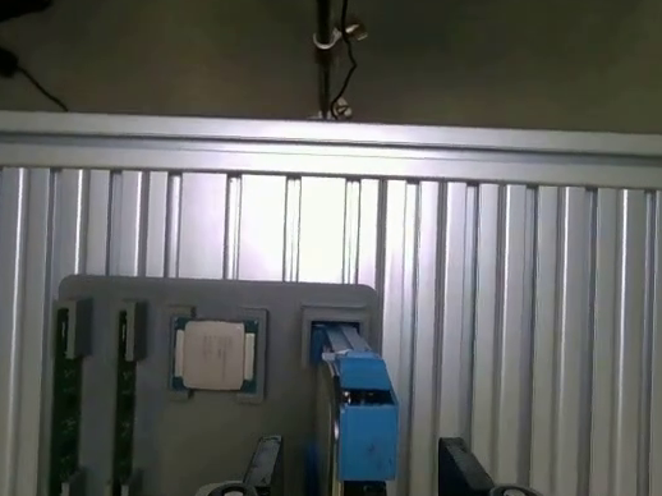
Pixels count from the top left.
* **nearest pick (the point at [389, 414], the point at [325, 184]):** The point at [389, 414].
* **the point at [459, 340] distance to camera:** 0.332 m.
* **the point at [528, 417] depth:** 0.331 m.
